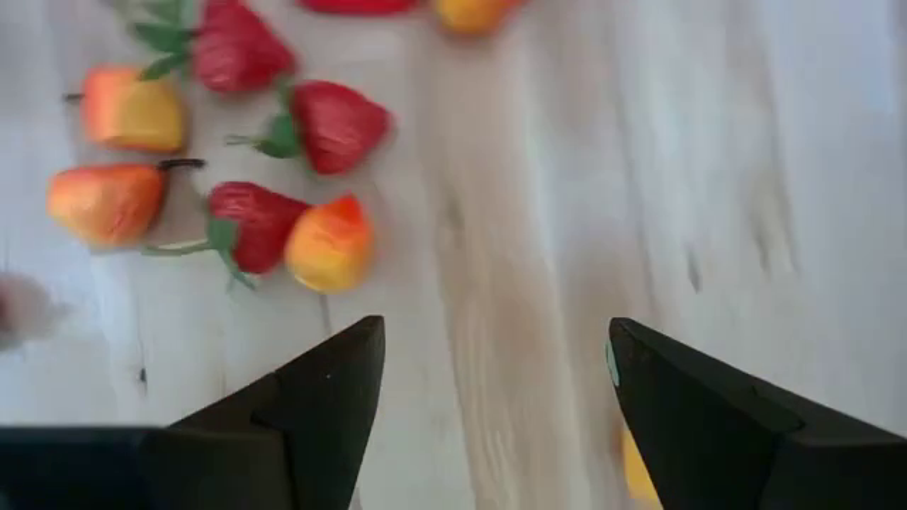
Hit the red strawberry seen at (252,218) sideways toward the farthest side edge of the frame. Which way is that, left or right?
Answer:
Right.
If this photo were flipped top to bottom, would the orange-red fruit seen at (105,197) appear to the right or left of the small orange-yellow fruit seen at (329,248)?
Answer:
Left.
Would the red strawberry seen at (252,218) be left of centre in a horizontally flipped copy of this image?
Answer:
No.
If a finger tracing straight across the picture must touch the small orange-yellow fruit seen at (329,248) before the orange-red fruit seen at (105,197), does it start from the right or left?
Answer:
Right.
